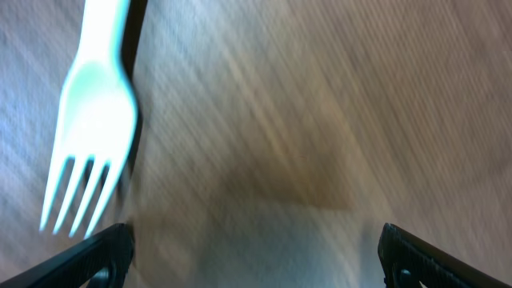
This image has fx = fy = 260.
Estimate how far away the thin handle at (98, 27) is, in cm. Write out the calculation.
Physical span ≈ 1.3 cm
Edges: (82, 25), (123, 31)
Span in pixels = √((123 - 82)² + (31 - 25)²) = 41 px
Distance from the camera = focal length · physical span / span in pixels = 260 · 1.3 / 41 = 8.2 cm
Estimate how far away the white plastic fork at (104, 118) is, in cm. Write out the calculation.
Physical span ≈ 2.7 cm
Edges: (59, 111), (135, 124)
Span in pixels = √((135 - 59)² + (124 - 111)²) = 77 px
Distance from the camera = focal length · physical span / span in pixels = 260 · 2.7 / 77 = 9.1 cm
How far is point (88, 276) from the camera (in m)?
0.072
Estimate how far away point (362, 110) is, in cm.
10.6
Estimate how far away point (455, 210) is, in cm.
11.7
